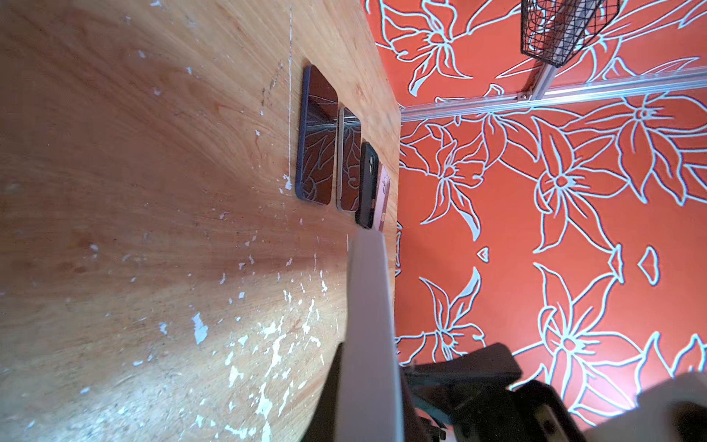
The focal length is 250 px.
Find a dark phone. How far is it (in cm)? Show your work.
Position in the image: (317, 114)
Edge pixels: (312, 201), (322, 74)
Apparent span = √((322 - 312)² + (201 - 74)²) = 127 px
Real span ≈ 14.6 cm
Depth = focal length × real span / apparent span = 250 × 14.6 / 127 = 28.7 cm
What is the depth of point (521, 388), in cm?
15.8
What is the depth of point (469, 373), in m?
0.141
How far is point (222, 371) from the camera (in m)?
0.186
